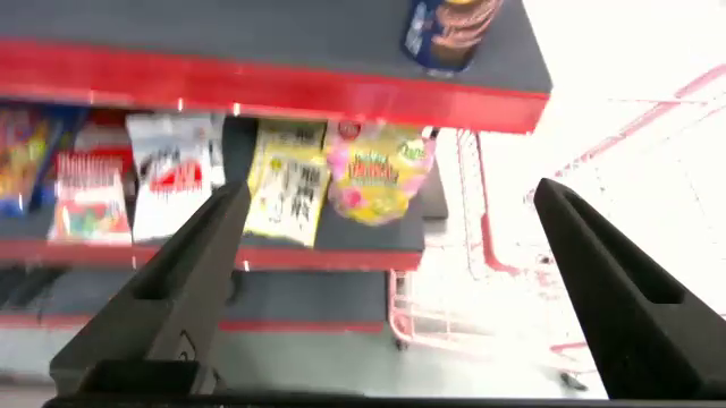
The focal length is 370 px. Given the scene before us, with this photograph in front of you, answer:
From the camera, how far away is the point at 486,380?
46.04 inches

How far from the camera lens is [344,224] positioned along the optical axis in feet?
2.418

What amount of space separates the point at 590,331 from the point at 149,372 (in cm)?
9.9

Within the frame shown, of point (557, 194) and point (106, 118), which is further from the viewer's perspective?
point (106, 118)

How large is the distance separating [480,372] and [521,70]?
109.0 cm

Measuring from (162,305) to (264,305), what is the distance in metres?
1.021

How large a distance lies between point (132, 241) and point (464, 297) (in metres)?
0.968

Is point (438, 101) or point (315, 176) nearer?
point (438, 101)

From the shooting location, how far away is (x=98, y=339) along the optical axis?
0.222 feet

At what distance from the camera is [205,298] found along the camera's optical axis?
3.62 inches

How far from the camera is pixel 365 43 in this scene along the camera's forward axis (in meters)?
0.319

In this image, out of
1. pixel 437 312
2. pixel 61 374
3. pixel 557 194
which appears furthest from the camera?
pixel 437 312

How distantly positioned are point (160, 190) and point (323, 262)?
0.323 metres

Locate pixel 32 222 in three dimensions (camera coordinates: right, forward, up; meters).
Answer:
(-0.556, 0.624, -0.033)

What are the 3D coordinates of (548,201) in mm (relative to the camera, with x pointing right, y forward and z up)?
(59, 117, 1)

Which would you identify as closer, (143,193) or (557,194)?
(557,194)

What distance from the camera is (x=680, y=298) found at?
0.258 ft

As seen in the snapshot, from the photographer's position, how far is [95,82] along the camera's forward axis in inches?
11.11

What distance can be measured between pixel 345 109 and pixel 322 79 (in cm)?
3.2

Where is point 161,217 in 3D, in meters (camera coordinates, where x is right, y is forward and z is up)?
(-0.350, 0.651, -0.024)

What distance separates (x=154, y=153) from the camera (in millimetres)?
668

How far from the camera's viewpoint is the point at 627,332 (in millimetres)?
79

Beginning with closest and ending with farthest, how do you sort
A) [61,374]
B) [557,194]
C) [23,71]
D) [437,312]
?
[61,374] < [557,194] < [23,71] < [437,312]
